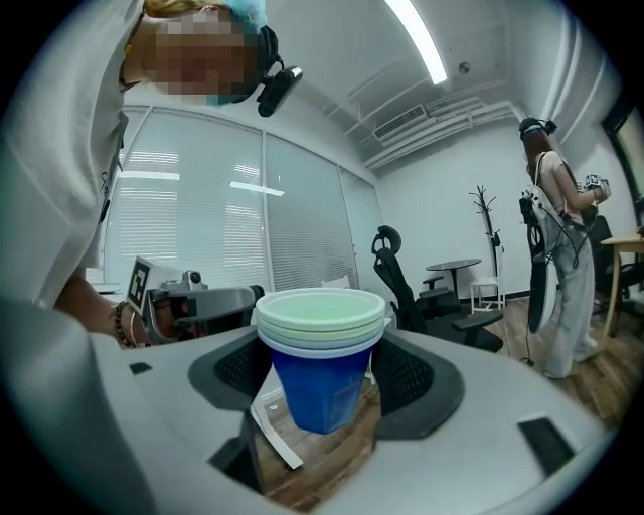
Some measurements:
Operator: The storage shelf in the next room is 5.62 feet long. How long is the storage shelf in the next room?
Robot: The storage shelf is 5.62 feet long.
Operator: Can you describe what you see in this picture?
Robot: A gripper holds a stack of blue and pale green cups in a bright room, with a person wearing head-mounted gear close by on the left, another person standing on the right, and office chairs and a small round table in the background.
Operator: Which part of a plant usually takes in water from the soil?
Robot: The roots
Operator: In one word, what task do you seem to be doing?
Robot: Stacking
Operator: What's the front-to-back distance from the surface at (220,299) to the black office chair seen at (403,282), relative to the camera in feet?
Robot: Relative to the camera, the black office chair seen at (403,282) is deeper than the surface at (220,299) by 1.5 feet.
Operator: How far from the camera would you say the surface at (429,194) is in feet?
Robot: The camera sees the surface at (429,194) at a depth of 7.2 feet.
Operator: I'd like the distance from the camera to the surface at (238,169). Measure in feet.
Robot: Relative to the camera, the surface at (238,169) sits at a depth of 3.5 feet.
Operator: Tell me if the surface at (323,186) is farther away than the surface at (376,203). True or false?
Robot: False.
